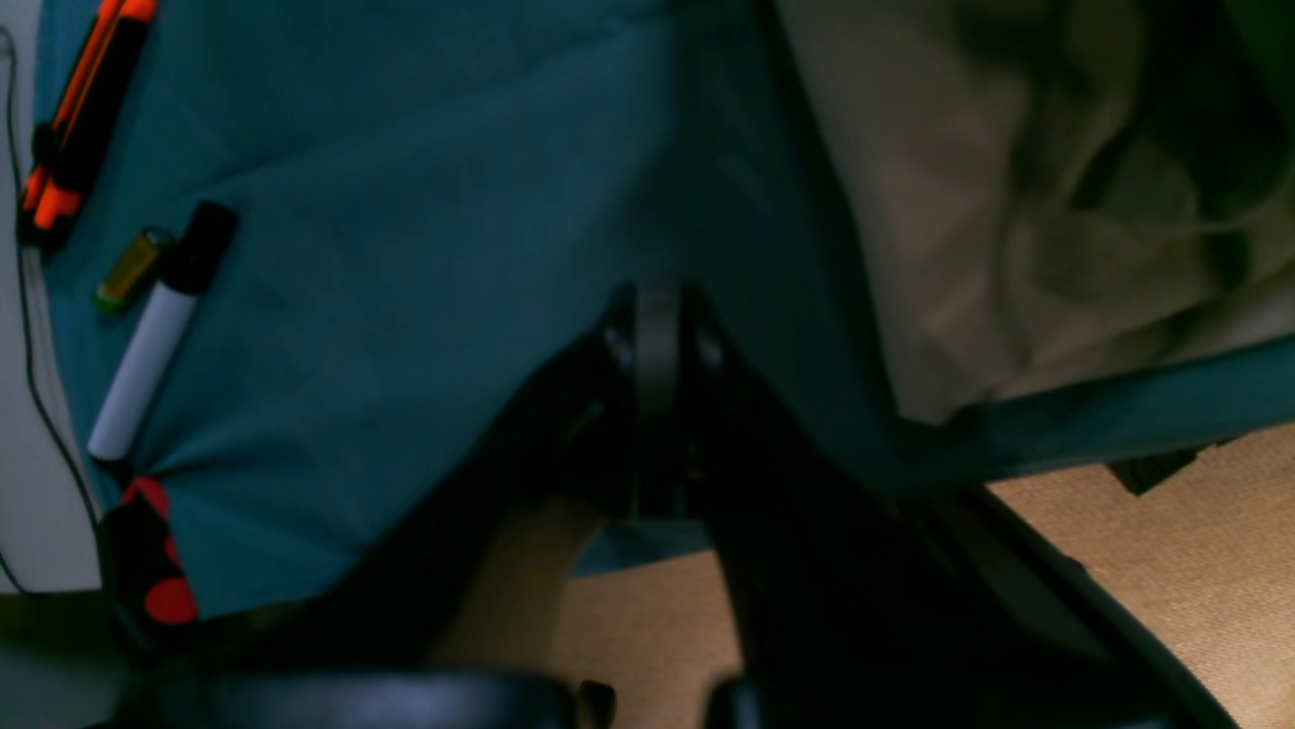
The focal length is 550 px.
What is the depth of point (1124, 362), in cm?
14.9
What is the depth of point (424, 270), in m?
0.213
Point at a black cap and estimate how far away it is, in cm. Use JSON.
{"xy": [195, 259], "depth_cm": 23.8}
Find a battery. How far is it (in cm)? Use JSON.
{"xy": [137, 266], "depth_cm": 24.6}
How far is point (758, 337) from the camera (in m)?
0.177
